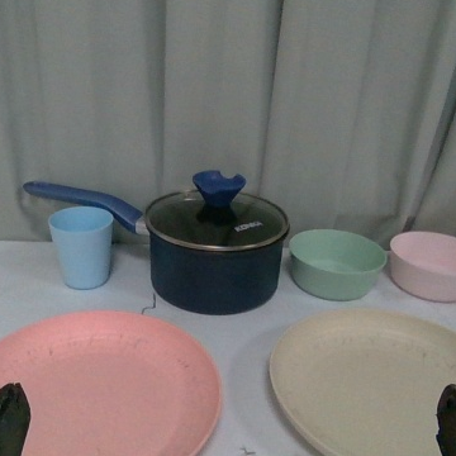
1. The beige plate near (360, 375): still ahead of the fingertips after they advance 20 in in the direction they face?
no
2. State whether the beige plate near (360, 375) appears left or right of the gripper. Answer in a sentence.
In the photo, the beige plate near (360, 375) is found to the right of the gripper.
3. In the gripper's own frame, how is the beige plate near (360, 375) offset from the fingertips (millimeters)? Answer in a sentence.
Move the gripper 170 mm right, 252 mm down and 299 mm forward.
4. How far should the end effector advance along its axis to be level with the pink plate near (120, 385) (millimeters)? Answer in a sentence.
Along where the gripper points, the separation between its tips and the pink plate near (120, 385) is 282 mm.
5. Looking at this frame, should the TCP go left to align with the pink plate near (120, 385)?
yes
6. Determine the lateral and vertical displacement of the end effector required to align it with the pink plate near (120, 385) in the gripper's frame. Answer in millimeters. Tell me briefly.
You'd move 59 mm left and 249 mm down.
